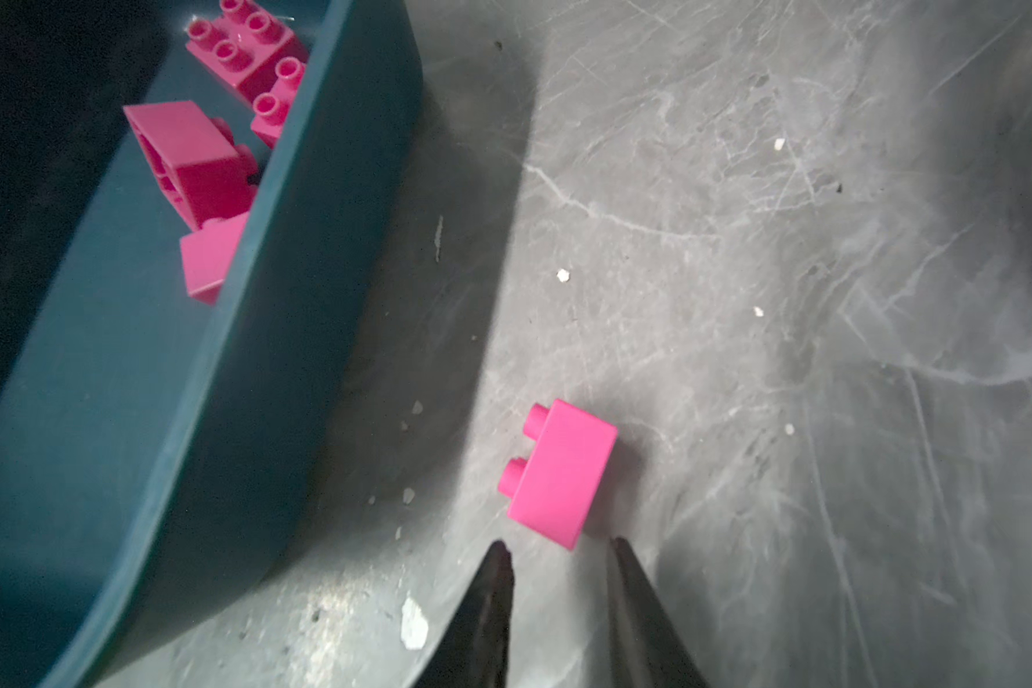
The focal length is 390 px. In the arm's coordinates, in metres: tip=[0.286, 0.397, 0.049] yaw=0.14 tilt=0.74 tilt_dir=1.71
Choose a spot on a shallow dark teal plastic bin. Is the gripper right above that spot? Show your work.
Shallow dark teal plastic bin: at (155, 424)
Going straight down, the gripper lands at: (549, 554)
Offset right in the image ≈ -0.140 m
Offset up in the image ≈ 0.033 m
Image right, in the arm's axes = (cos(yaw), sin(yaw)) = (cos(0.14), sin(0.14)) = (0.990, 0.140)
Image up, in the arm's axes = (-sin(yaw), cos(yaw)) = (-0.140, 0.990)
Move = offset right × image right + offset up × image up = -0.140 × (0.990, 0.140) + 0.033 × (-0.140, 0.990) = (-0.143, 0.013) m
New position = tip + move = (0.286, 0.397) + (-0.143, 0.013) = (0.143, 0.410) m
Length of the move = √((-0.143)² + 0.013²) = 0.144 m
Lined up (within 0.02 m)? 0.144 ≥ 0.02, so no
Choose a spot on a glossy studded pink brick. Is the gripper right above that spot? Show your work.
Glossy studded pink brick: at (550, 485)
Going straight down, the gripper lands at: (549, 554)
Offset right in the image ≈ 0.000 m
Offset up in the image ≈ 0.015 m
Image right, in the arm's axes = (cos(yaw), sin(yaw)) = (cos(0.14), sin(0.14)) = (0.990, 0.140)
Image up, in the arm's axes = (-sin(yaw), cos(yaw)) = (-0.140, 0.990)
Move = offset right × image right + offset up × image up = 0.000 × (0.990, 0.140) + 0.015 × (-0.140, 0.990) = (-0.002, 0.015) m
New position = tip + move = (0.286, 0.397) + (-0.002, 0.015) = (0.284, 0.412) m
Length of the move = √((-0.002)² + 0.015²) = 0.015 m
Lined up (within 0.02 m)? 0.015 < 0.02, so yes
